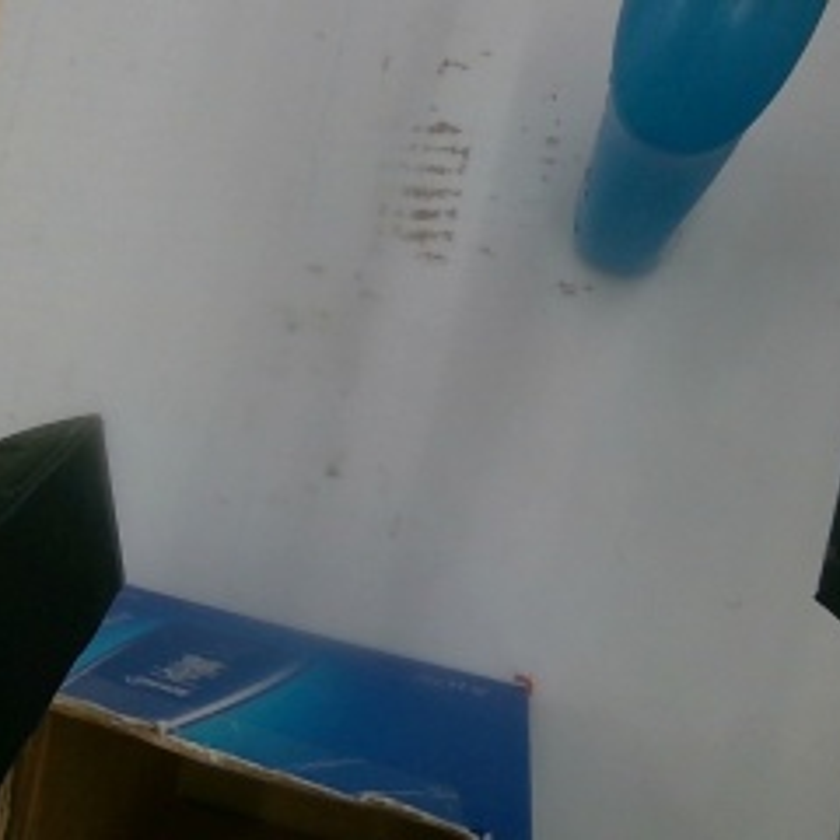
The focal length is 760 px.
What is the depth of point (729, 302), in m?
0.36
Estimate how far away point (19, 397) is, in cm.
41.0
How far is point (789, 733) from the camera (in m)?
0.34
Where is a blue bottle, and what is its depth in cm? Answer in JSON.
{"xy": [708, 54], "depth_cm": 20.2}
